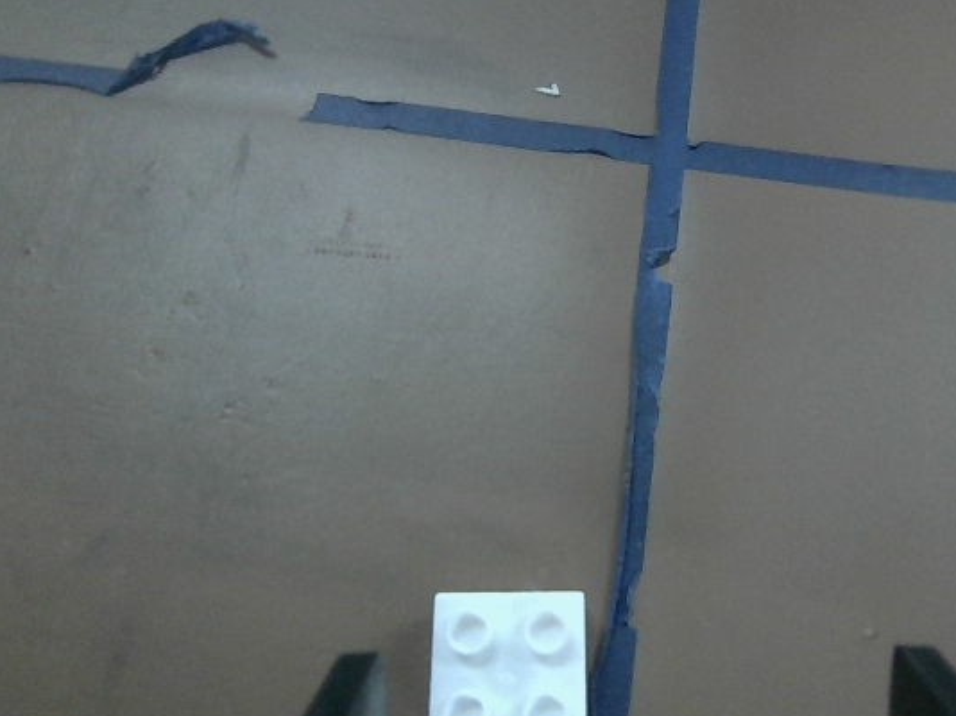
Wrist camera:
Checking alignment with the white block: does the arm go left or right?
Answer: Left.
what's the forward distance to the white block from the fingertips along the gripper's pointing direction
(Unit: meters)
Answer: Roughly 0.010 meters.
